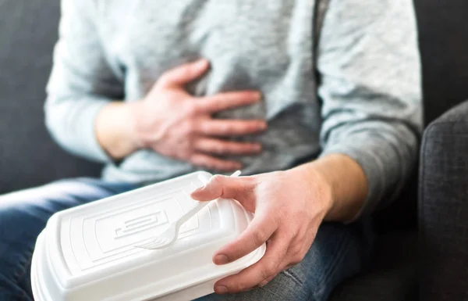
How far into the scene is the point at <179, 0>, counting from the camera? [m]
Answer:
1.265 metres
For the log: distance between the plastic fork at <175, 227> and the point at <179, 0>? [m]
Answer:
0.486 metres
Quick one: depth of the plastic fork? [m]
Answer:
0.893 metres
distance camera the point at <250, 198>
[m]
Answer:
0.957 metres
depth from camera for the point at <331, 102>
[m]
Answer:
1.209 metres
